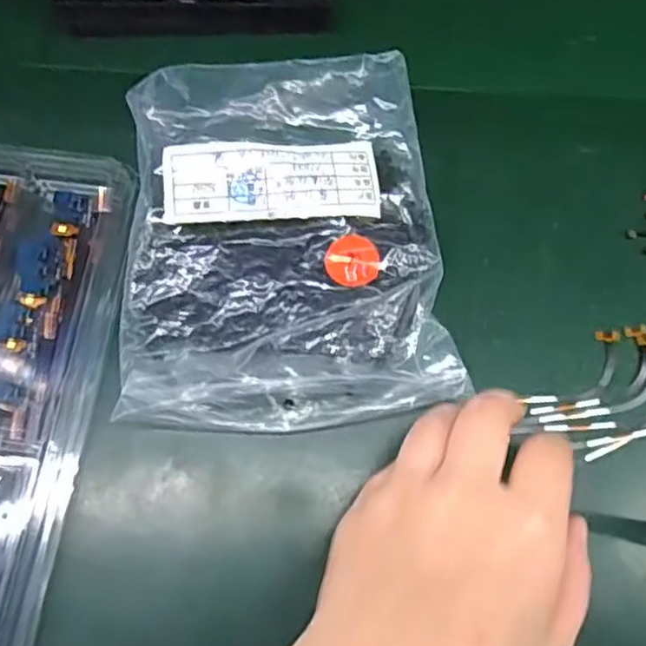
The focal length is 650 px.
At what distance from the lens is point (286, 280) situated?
28.8 cm

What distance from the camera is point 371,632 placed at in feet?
0.610

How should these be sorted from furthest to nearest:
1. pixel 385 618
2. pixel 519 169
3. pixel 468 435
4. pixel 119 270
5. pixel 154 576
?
pixel 519 169 > pixel 119 270 > pixel 154 576 > pixel 468 435 > pixel 385 618

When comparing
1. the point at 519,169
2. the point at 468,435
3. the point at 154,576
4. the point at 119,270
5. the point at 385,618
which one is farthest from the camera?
the point at 519,169

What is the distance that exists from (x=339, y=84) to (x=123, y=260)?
141 mm

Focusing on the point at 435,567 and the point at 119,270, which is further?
the point at 119,270

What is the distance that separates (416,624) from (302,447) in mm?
103

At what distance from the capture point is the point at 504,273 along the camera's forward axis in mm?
310

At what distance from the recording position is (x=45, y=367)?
0.280 meters

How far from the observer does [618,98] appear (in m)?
0.342

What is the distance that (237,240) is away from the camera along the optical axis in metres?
0.294

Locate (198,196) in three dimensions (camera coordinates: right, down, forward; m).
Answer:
(-0.056, -0.057, 0.293)

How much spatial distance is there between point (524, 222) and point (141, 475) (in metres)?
0.212

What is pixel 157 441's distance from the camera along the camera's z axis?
277mm

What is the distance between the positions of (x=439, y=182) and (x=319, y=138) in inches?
2.45

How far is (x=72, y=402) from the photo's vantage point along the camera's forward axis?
279 millimetres

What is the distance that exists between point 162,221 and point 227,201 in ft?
0.100

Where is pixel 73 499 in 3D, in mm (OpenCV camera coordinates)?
(-102, 72, 267)

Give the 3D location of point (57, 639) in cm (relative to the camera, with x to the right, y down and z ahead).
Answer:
(-10.3, 12.2, 25.4)

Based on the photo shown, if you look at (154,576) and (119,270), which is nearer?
(154,576)

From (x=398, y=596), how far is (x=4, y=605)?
0.155 m

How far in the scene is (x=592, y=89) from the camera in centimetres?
34.5

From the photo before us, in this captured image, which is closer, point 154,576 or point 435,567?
point 435,567
